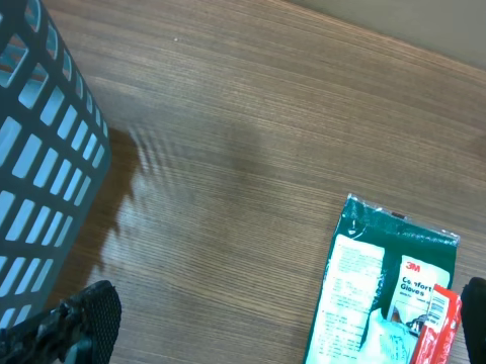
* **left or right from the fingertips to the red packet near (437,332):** right
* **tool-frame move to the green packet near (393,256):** right: 11 cm; down: 15 cm; forward: 20 cm
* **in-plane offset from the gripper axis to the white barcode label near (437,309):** right: 15 cm; down: 19 cm
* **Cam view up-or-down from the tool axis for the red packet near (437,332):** down
